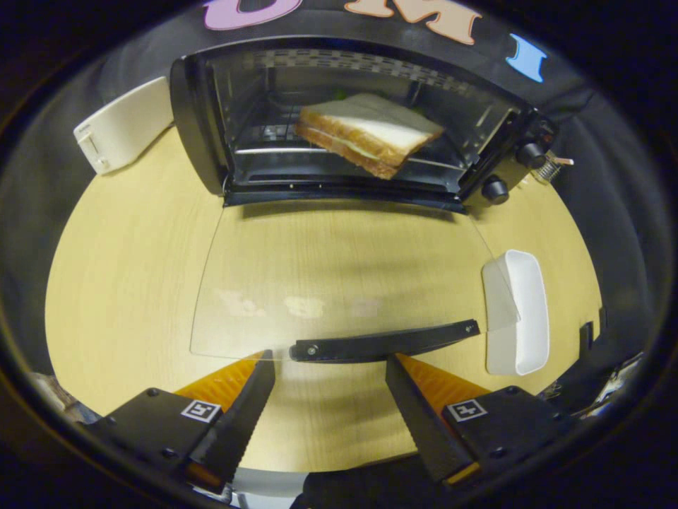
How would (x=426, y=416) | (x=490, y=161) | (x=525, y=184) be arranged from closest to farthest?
(x=426, y=416), (x=490, y=161), (x=525, y=184)

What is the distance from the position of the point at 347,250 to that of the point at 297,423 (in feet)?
0.602

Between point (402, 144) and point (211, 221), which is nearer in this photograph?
point (402, 144)

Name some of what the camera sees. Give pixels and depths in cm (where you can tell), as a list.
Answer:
- glass door [339,283]
- white rectangular dish [515,311]: 16.1 cm
- toaster oven [346,121]: 16.2 cm
- table [127,283]

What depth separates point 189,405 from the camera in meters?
0.058

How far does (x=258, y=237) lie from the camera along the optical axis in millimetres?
217

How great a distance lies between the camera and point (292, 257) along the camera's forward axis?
21.1 cm

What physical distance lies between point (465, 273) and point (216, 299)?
25.2cm

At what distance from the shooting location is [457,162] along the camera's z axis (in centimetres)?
22.7

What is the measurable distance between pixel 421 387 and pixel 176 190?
333mm

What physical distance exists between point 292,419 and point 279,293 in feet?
0.408

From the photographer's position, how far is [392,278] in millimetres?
213

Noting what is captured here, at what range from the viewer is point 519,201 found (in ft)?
1.082

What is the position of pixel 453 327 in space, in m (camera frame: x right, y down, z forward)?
(0.087, 0.063, 0.152)

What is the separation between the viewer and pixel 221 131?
0.144 meters

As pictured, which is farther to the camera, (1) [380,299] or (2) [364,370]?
(1) [380,299]

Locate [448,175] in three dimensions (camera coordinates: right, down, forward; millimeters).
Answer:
(128, -107, 236)

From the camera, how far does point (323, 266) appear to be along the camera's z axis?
0.689 ft
